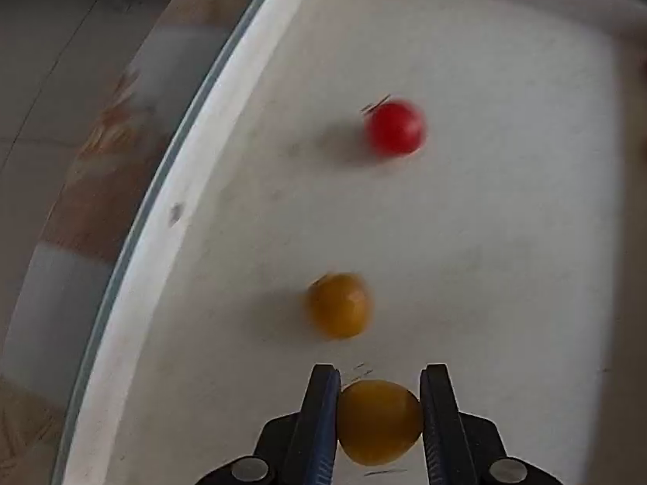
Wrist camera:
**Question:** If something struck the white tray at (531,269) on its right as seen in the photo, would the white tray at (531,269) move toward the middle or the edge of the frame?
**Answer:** the middle

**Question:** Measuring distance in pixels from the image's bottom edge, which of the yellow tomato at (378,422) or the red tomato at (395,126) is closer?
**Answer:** the yellow tomato

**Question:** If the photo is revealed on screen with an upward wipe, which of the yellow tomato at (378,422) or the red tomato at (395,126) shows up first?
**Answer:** the yellow tomato

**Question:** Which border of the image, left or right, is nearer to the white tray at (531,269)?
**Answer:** right

